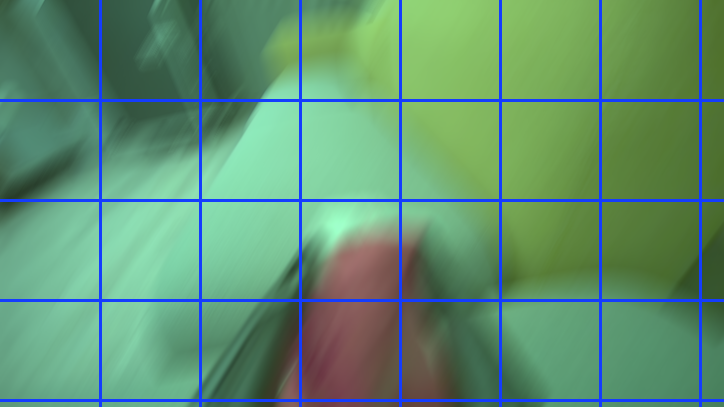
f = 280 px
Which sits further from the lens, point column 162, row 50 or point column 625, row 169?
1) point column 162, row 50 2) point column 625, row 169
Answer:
1)
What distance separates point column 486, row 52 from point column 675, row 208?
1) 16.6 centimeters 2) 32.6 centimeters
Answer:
2)
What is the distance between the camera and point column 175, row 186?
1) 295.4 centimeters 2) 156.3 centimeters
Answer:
2)
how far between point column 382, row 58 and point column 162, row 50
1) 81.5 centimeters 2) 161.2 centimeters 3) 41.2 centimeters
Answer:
2)
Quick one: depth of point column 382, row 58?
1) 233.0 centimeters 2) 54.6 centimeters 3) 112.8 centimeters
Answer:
3)
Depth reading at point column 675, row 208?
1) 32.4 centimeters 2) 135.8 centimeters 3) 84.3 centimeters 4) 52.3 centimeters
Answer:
1)
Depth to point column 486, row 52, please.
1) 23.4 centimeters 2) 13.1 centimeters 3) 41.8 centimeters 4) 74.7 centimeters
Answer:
3)
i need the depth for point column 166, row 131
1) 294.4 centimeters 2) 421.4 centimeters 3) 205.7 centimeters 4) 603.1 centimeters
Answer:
3)
